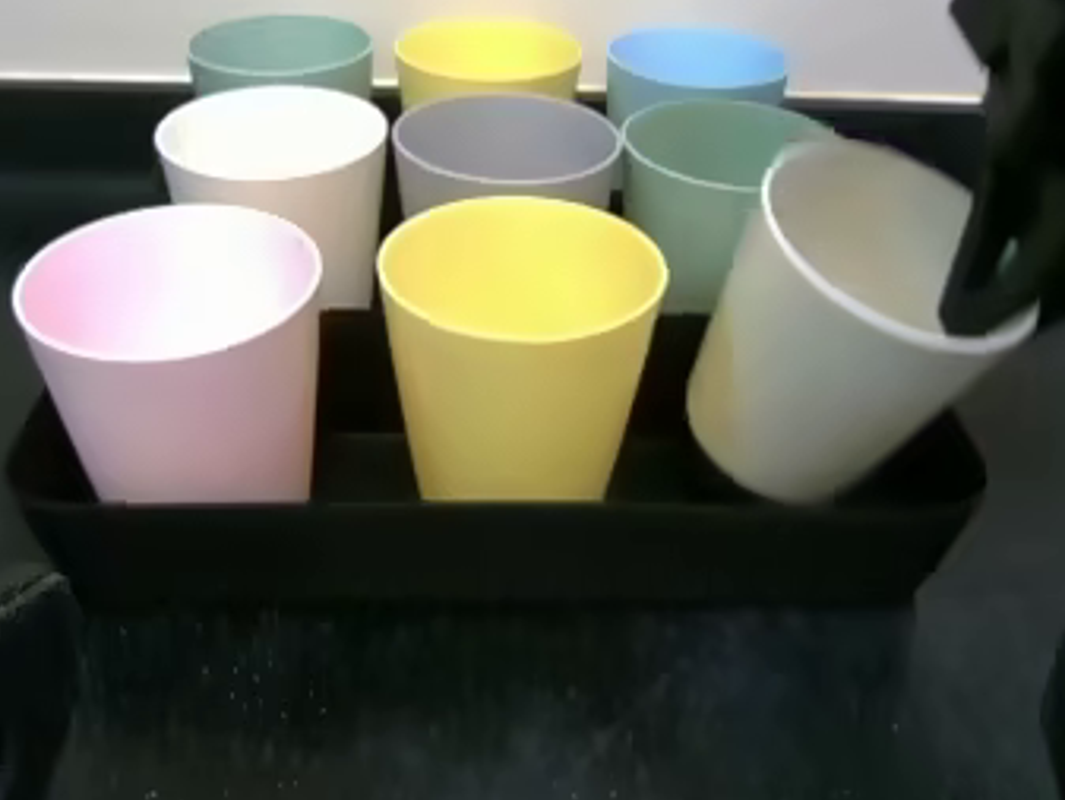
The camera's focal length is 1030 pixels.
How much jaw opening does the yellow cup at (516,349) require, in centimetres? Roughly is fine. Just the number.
7
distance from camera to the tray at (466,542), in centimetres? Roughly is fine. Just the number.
27
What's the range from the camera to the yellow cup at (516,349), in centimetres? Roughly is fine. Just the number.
25
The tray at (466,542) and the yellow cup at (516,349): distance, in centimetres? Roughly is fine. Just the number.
6
